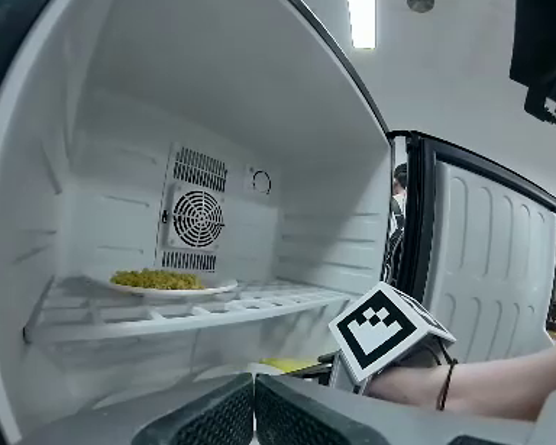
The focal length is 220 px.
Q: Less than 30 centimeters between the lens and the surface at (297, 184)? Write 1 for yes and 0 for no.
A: 0
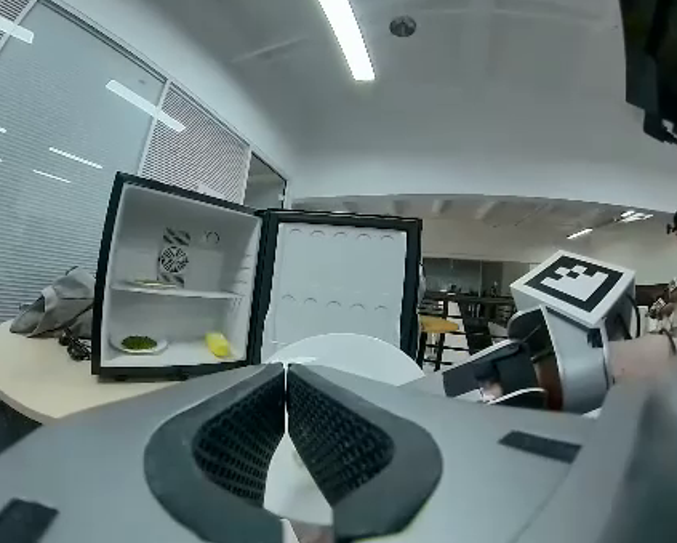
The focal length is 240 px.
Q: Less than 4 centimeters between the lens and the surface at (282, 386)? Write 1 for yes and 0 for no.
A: 0
